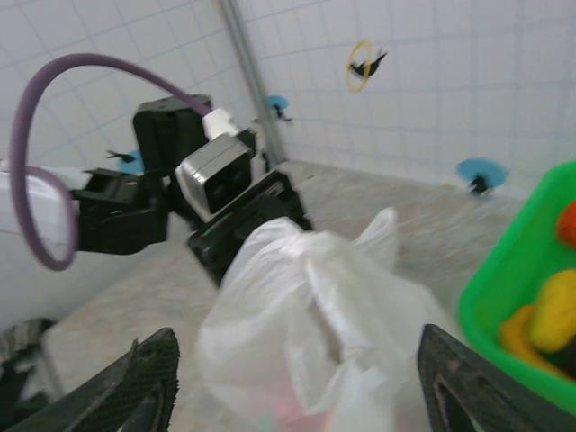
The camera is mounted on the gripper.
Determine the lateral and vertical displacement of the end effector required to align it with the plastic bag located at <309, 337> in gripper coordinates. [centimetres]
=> right 0.9 / down 11.3
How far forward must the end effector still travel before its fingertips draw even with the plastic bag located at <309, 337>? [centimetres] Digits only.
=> 11.6
